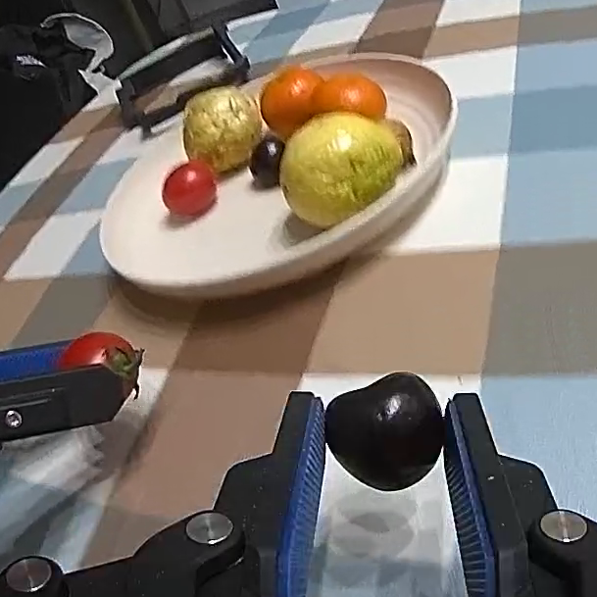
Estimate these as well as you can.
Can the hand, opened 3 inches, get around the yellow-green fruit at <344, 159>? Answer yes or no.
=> Yes.
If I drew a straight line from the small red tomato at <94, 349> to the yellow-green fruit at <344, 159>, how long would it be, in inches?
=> 5
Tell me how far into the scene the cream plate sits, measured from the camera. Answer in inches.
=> 12
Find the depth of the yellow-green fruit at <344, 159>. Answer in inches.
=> 10
